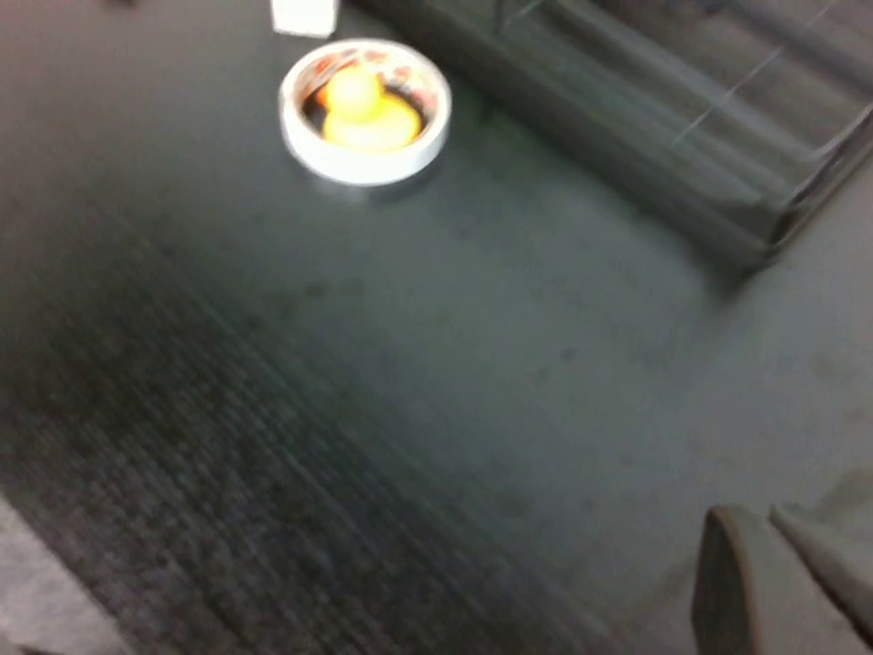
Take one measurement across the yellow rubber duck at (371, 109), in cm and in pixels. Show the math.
Physical span ≈ 4.2 cm
Edge pixels: (370, 150), (373, 74)
Apparent span = √((373 - 370)² + (150 - 74)²) = 76 px
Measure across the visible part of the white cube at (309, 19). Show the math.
Physical span ≈ 3.7 cm
Edge pixels: (273, 19), (336, 19)
Apparent span = 336 - 273 = 63 px
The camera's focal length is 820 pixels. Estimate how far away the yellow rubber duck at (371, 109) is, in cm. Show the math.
Distance from the camera = focal length · physical span / apparent span = 820 · 4.2 / 76 = 45.3 cm
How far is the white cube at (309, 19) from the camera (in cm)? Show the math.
Distance from the camera = focal length · physical span / apparent span = 820 · 3.7 / 63 = 48.2 cm
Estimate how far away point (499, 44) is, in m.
0.491
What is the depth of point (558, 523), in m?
0.370
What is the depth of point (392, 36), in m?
0.508
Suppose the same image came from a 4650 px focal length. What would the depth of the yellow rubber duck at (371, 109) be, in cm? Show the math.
Distance from the camera = focal length · physical span / apparent span = 4650 · 4.2 / 76 = 257.0 cm
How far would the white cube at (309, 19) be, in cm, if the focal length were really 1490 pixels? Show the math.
Distance from the camera = focal length · physical span / apparent span = 1490 · 3.7 / 63 = 87.5 cm
